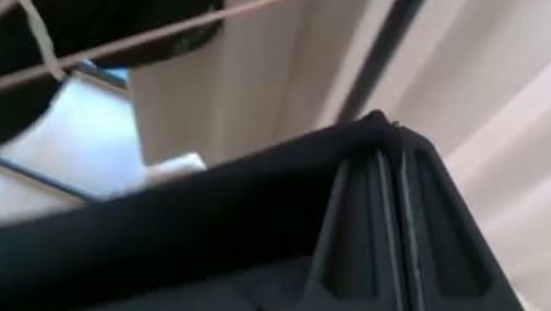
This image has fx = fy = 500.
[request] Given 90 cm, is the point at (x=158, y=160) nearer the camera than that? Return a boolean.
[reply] False
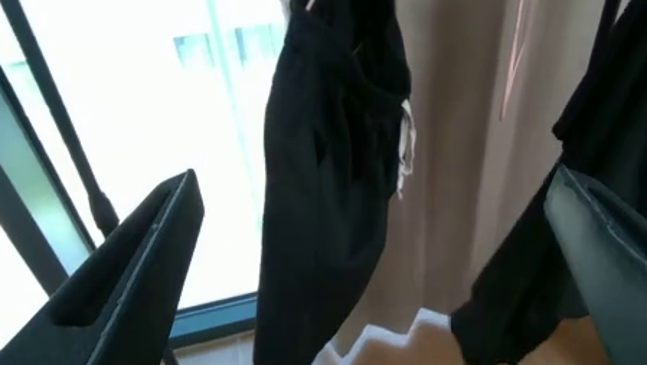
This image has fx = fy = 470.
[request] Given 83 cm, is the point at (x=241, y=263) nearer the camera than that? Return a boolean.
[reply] False
